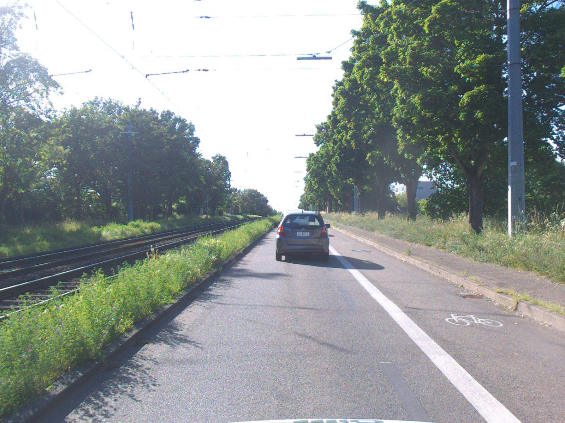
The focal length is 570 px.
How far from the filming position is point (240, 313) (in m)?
8.51

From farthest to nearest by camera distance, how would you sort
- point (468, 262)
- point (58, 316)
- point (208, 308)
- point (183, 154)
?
point (183, 154), point (468, 262), point (208, 308), point (58, 316)

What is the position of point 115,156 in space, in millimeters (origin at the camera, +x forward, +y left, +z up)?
(62644, 18104, 5683)

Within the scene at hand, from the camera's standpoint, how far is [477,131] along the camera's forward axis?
21550 mm

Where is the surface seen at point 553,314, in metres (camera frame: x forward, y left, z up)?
(8.12, -3.94, -1.44)

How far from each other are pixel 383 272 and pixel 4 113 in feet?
97.8

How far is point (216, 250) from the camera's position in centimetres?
1511

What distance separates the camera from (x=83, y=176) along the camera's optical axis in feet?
206

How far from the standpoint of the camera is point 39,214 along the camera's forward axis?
54586 millimetres

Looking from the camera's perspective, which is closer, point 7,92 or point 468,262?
point 468,262

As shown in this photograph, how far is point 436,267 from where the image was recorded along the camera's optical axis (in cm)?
1489

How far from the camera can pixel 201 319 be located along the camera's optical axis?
25.9 ft

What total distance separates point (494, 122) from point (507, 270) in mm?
8937

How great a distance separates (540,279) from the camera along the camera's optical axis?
11.3 meters

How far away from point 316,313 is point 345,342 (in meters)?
1.70

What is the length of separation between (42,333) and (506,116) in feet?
57.5

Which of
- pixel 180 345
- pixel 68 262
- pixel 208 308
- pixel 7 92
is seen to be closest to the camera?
pixel 180 345

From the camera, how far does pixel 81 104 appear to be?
72.4m

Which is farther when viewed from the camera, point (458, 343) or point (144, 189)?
point (144, 189)

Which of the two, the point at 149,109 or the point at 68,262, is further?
the point at 149,109

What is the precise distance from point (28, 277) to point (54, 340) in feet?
32.1

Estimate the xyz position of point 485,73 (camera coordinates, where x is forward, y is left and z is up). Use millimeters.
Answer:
(19015, -6865, 4469)

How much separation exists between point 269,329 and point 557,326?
4013 mm
